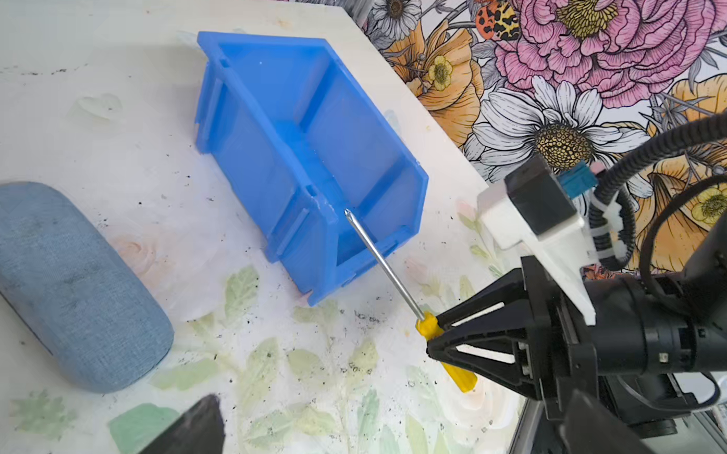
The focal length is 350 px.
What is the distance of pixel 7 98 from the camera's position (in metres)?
0.336

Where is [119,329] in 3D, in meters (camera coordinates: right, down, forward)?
(-0.164, 0.065, 0.259)

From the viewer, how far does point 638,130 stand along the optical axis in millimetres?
546

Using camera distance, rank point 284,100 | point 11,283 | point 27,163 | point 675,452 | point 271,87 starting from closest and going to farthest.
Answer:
point 11,283 → point 27,163 → point 271,87 → point 284,100 → point 675,452

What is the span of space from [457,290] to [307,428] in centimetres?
26.1

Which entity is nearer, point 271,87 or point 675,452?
point 271,87

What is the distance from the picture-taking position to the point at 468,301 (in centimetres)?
25.0

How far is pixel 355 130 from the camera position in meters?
0.427

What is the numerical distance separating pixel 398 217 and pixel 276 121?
198mm

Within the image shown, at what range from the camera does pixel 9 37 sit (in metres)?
0.365

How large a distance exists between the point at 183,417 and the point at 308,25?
0.683m

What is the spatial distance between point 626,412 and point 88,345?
511mm

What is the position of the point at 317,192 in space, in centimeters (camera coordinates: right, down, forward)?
(-3.7, -2.8, 29.6)

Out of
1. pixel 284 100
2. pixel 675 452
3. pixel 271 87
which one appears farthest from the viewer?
pixel 675 452

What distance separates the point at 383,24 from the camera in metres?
0.785

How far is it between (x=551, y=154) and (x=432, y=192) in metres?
0.277

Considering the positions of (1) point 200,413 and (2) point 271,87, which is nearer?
(1) point 200,413

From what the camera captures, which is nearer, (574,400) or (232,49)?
(574,400)

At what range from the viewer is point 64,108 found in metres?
0.355

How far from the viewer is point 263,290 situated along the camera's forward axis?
1.161ft

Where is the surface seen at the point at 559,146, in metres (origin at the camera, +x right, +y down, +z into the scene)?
(0.378, -0.147, 0.635)

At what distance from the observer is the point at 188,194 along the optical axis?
36.9cm

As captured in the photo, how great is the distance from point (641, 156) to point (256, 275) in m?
0.320
